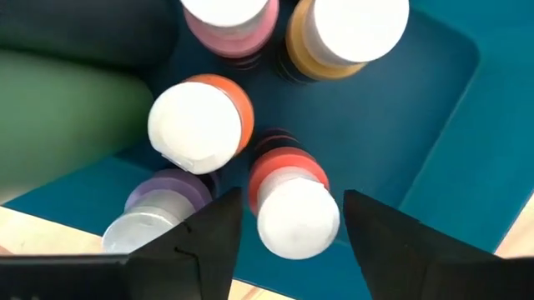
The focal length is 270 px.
the red bottle at (288, 196) depth estimate - 8 centimeters
Fingers up or down in cam image for the red bottle at (288, 196) - up
